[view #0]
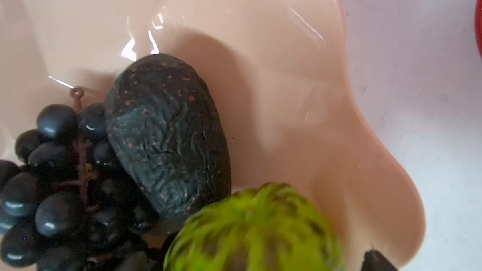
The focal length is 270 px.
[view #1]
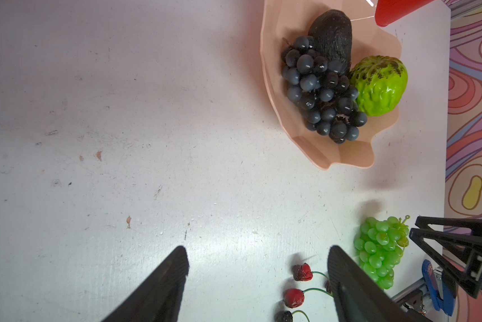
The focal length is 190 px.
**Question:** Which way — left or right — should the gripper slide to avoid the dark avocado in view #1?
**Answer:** left

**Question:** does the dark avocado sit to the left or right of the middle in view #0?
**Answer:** left

